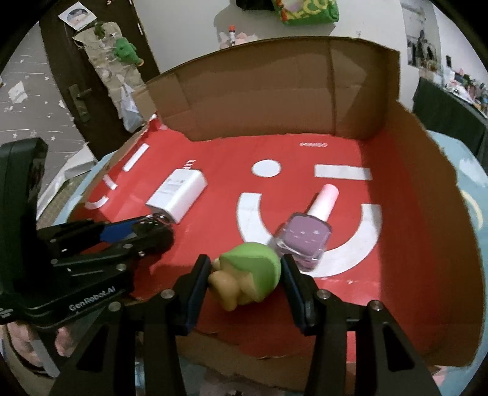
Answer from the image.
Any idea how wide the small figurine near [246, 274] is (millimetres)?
43 millimetres

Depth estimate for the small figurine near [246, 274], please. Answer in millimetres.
95 millimetres

